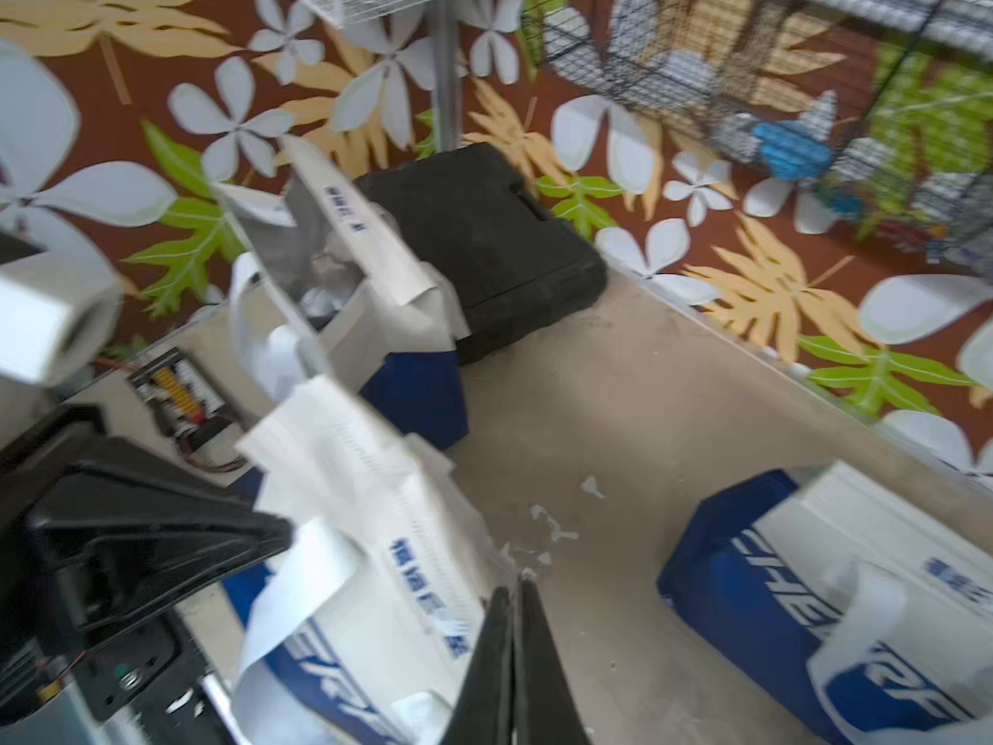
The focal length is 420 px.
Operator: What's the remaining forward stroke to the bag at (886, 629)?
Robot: Still 4.1 inches.
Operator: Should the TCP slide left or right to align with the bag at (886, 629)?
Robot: Looks like right.
